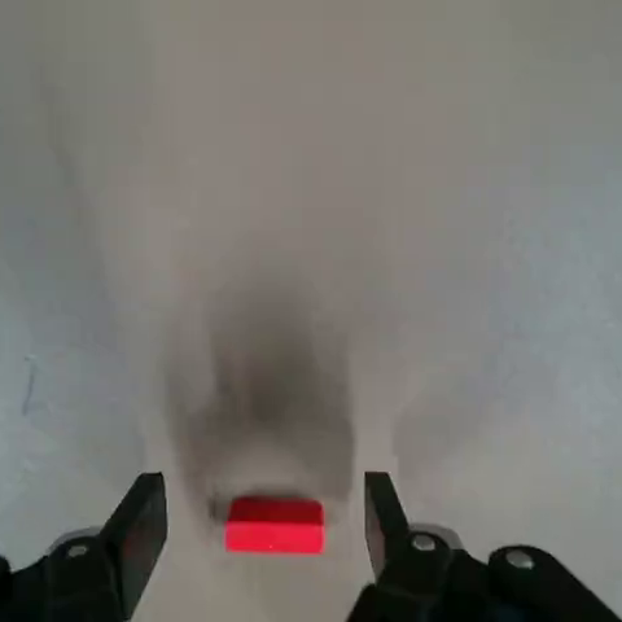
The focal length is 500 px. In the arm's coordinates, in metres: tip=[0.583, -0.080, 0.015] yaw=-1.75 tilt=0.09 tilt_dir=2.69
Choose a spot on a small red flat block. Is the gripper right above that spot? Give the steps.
Small red flat block: at (275, 525)
Where the gripper would land: (271, 469)
Gap right in the picture ≈ 0.002 m
Gap up in the picture ≈ -0.014 m
Picture right, in the arm's axes = (cos(yaw), sin(yaw)) = (cos(-1.75), sin(-1.75)) = (-0.178, -0.984)
Picture up, in the arm's axes = (-sin(yaw), cos(yaw)) = (0.984, -0.178)
Move = gap right × picture right + gap up × picture up = 0.002 × (-0.178, -0.984) + (-0.014) × (0.984, -0.178) = (-0.014, 0.001) m
Target = tip + move = (0.583, -0.080) + (-0.014, 0.001) = (0.569, -0.079) m
Length of the move = √((-0.014)² + 0.001²) = 0.014 m
Lined up (within 0.02 m)? 0.014 < 0.02, so yes
